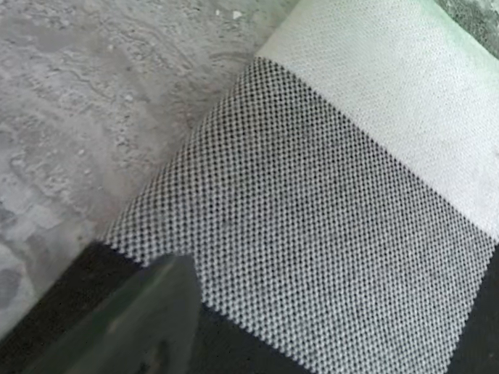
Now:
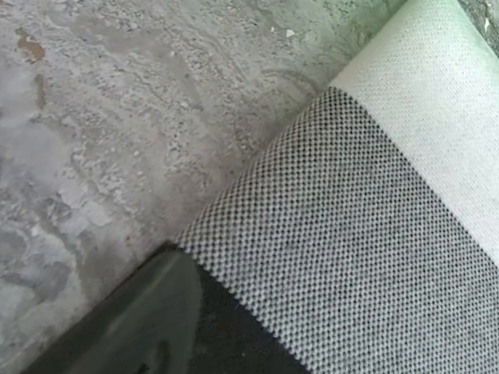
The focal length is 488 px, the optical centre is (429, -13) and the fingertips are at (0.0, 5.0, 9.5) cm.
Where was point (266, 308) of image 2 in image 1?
[209, 288]
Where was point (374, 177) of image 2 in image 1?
[312, 140]
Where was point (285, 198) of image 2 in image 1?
[215, 176]
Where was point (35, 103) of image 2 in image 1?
out of view
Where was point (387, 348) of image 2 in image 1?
[346, 305]
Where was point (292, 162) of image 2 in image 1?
[219, 139]
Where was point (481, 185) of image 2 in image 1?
[428, 130]
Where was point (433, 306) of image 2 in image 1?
[390, 255]
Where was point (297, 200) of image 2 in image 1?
[228, 176]
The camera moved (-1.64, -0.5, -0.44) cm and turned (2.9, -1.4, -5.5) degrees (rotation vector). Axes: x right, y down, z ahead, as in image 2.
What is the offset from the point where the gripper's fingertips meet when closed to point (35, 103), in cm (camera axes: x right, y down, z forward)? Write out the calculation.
Same point in image 1: out of view, so can't triangulate
Depth ≈ 15.8 cm
Right of the camera ≈ -12.8 cm
Down from the camera ≈ 3.5 cm
From the fingertips = (right, down, depth) - fingertips = (-12.8, 3.5, 15.8) - (0.0, 5.0, 9.5) = (-12.8, -1.5, 6.3) cm
Between the fingers? no
